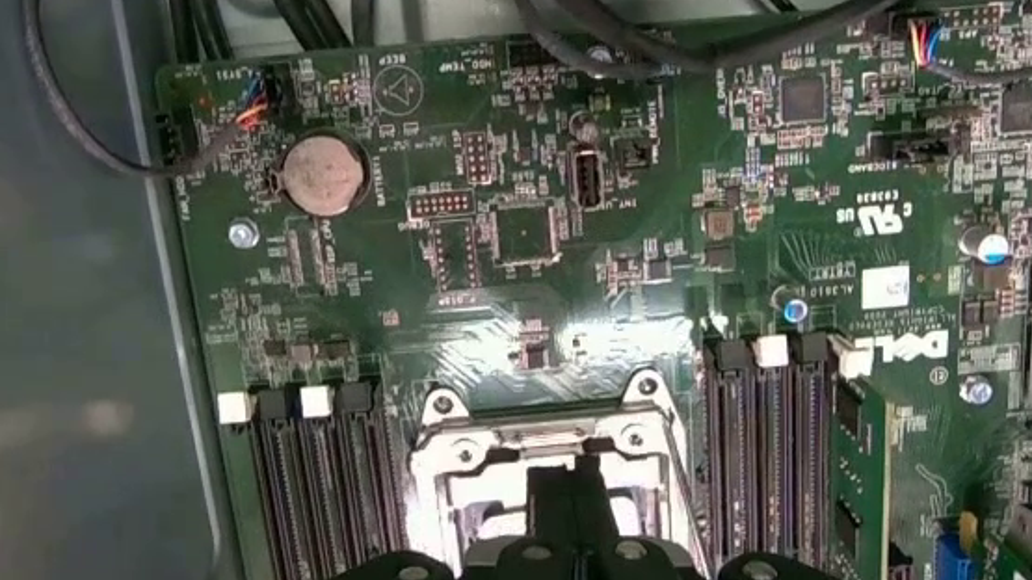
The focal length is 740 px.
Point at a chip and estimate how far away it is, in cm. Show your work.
Pixel: (1021, 108)
Opposite edges: (1023, 84), (1023, 132)
Size in the image = 132 - 84 = 48 px
Actual size ~ 1.3 cm
Distance = focal length * actual size / size in the image = 740 * 1.3 / 48 = 20.0 cm
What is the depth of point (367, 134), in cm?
18.7
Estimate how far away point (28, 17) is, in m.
0.137
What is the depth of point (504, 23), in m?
0.196
